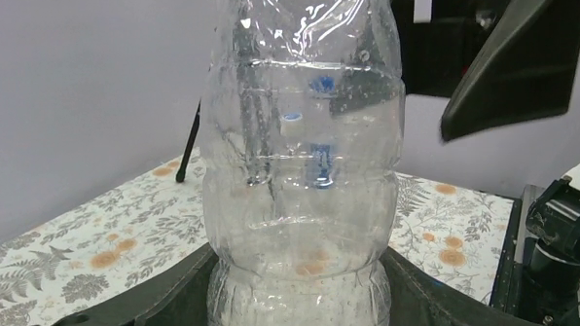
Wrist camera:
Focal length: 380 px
Q: How far from the tips of my gripper is the bottle at pixel (302, 192)? Answer in a sentence.
A: The bottle at pixel (302, 192) is located 6.0 centimetres from the end effector's fingertips.
